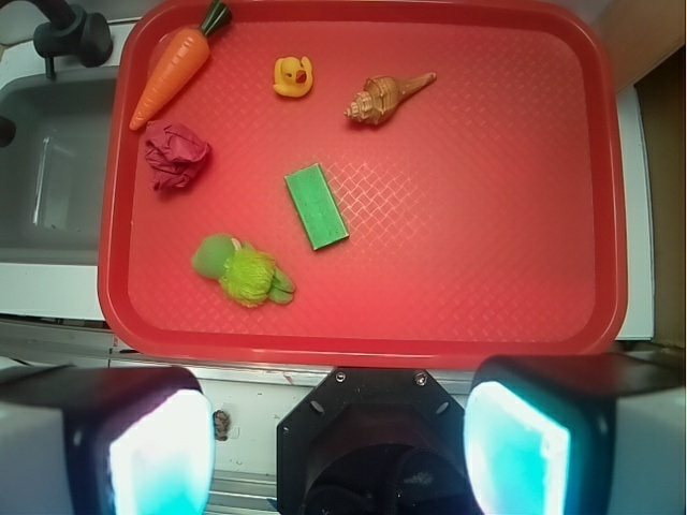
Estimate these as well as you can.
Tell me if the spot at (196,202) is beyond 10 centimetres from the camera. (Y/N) Y.
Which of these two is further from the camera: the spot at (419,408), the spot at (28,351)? The spot at (28,351), it's more distant.
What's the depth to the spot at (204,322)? Approximately 28.4 centimetres.
